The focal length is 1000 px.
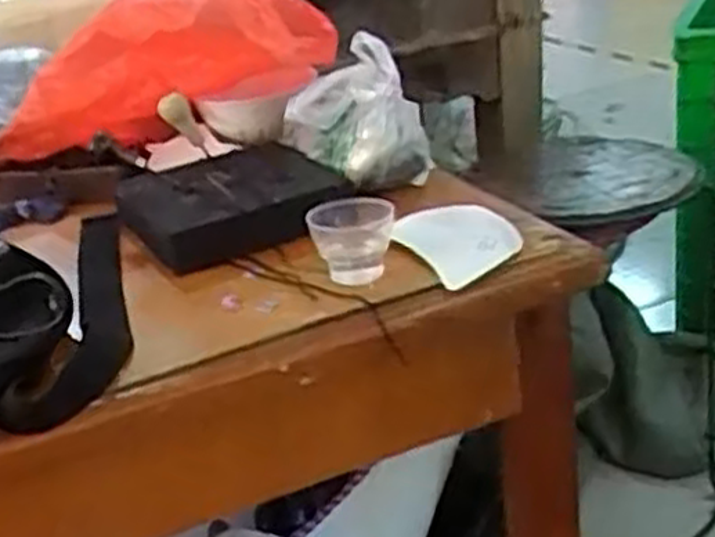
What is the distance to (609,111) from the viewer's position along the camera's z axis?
2509mm

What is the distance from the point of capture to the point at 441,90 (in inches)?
54.39

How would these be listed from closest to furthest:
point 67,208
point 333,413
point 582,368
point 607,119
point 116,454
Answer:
1. point 116,454
2. point 333,413
3. point 67,208
4. point 582,368
5. point 607,119

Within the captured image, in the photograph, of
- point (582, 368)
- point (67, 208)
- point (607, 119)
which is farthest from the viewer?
point (607, 119)

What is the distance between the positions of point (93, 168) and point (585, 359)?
2.433ft

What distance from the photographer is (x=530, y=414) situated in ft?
2.599

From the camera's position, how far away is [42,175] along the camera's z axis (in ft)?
2.818

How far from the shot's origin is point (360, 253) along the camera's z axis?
646 millimetres

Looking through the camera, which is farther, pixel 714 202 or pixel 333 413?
pixel 714 202

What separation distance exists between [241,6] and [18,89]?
26.4 centimetres

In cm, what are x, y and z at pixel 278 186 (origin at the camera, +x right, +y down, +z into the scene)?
(-5.7, -5.9, 71.8)

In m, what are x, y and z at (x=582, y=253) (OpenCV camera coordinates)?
(0.148, -0.010, 0.667)

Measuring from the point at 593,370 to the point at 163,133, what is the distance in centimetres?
68.9

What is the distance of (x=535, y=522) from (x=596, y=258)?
0.308 metres

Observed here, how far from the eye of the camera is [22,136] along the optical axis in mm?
896

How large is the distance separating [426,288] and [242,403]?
0.137 metres

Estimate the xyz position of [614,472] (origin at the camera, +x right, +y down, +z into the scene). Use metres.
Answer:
(0.335, 0.266, 1.323)

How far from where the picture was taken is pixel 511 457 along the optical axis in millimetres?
842

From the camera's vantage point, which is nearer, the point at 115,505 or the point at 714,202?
the point at 115,505

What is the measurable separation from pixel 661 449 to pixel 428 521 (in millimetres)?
369

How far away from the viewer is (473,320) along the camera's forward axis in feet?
2.063

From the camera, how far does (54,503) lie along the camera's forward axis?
0.557m

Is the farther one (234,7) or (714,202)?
(714,202)
